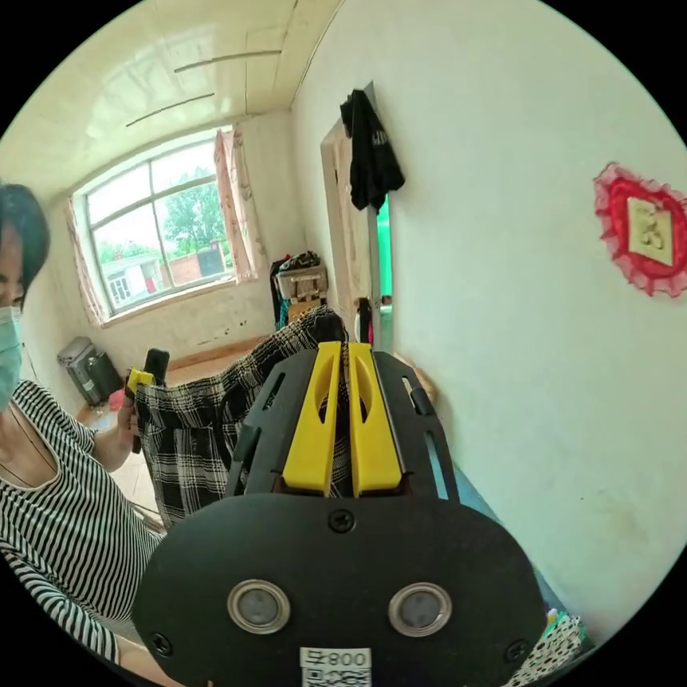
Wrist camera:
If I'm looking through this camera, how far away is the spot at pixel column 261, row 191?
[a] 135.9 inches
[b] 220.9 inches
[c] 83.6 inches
c

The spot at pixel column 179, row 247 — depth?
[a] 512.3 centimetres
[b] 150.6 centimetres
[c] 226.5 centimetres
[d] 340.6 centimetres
c

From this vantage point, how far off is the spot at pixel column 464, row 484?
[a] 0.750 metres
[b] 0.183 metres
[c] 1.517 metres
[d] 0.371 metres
a

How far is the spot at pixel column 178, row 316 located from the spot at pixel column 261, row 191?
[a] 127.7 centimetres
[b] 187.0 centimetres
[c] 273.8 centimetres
b

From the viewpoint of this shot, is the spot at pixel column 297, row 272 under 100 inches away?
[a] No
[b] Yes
b

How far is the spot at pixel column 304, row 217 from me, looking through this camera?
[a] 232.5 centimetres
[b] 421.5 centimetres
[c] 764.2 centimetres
a

